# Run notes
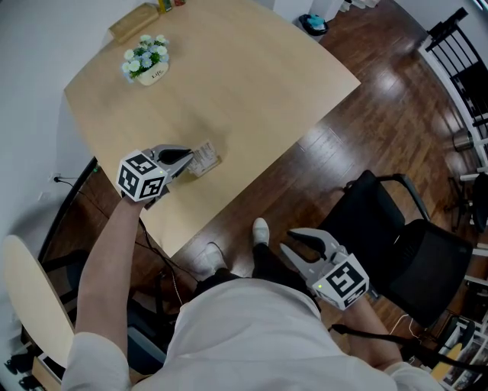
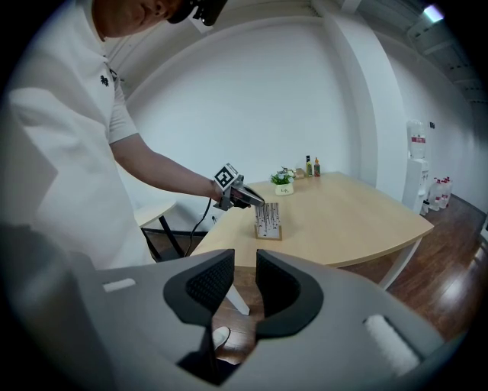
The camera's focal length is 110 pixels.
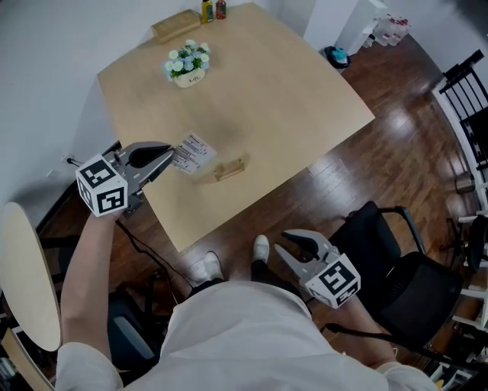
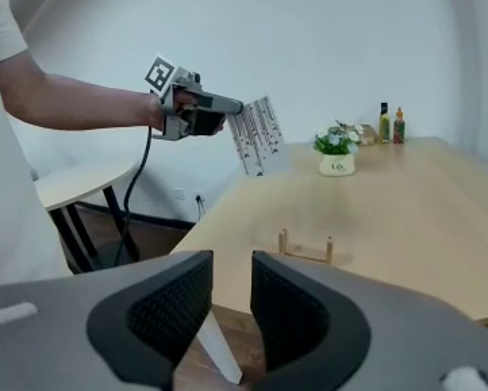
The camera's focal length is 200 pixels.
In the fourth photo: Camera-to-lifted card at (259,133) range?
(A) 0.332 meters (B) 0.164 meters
A
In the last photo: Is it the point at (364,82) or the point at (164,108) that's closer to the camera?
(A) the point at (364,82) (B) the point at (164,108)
B
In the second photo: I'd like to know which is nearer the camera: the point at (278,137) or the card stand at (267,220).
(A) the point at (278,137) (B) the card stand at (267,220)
B
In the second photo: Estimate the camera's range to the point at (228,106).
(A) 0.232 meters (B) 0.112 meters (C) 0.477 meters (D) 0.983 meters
D
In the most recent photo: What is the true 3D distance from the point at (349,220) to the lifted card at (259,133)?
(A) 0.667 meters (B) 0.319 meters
B
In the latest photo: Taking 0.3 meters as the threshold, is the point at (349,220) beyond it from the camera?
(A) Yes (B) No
A
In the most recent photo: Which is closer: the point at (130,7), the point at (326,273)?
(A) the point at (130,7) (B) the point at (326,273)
B
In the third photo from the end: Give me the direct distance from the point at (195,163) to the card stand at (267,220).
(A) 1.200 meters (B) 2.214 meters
A
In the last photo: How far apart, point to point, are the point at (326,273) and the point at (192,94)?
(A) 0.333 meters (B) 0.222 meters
A
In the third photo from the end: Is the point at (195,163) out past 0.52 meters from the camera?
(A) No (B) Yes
B
